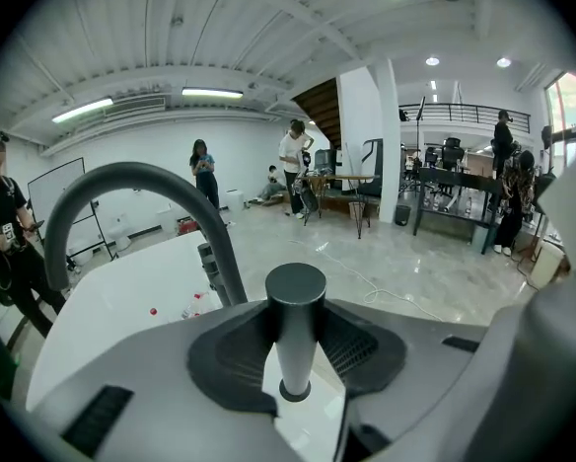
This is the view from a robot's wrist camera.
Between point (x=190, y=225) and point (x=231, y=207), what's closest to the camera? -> Point (x=190, y=225).
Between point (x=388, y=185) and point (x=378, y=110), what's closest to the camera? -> Point (x=388, y=185).
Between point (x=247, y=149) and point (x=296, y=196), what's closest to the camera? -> Point (x=296, y=196).
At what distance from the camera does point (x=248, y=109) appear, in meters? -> About 4.14 meters.
